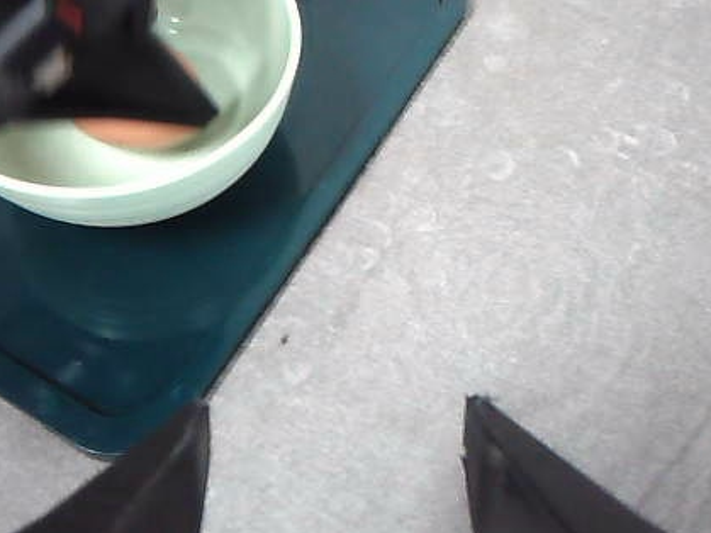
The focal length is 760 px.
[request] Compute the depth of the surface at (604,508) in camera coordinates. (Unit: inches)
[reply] 3.5 in
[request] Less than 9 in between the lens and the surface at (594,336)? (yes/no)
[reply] No
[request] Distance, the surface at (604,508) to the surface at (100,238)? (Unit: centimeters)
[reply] 24.2 cm
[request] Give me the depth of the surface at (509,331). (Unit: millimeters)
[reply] 286 mm
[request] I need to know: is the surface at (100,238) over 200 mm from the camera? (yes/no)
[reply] Yes
